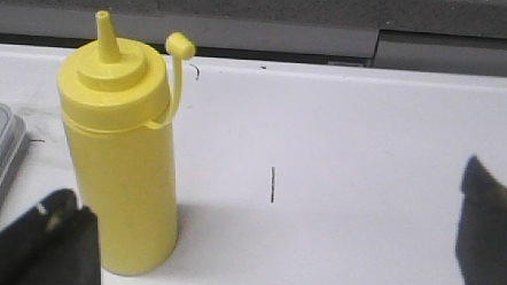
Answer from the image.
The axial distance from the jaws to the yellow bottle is 17.6 centimetres.
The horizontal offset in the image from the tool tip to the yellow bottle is 8.0 centimetres to the left.
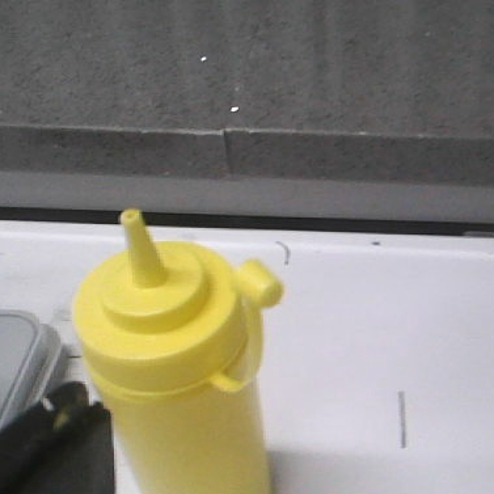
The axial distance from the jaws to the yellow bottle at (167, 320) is 9.5 centimetres.
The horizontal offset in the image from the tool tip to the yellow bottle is 4.8 centimetres to the left.
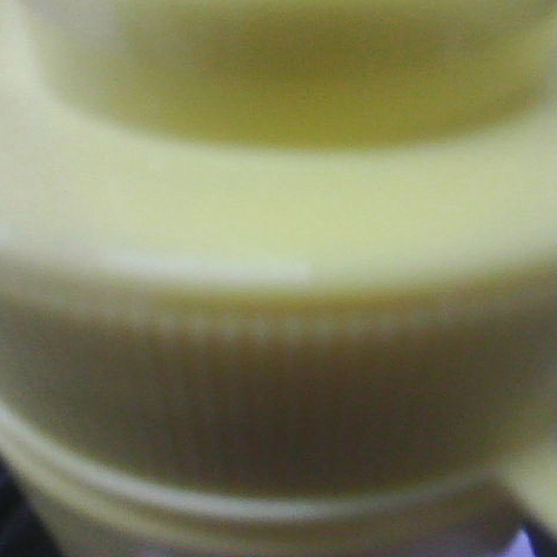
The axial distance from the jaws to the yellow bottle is 2.3 centimetres.
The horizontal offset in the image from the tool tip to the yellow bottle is 0.3 centimetres to the left.
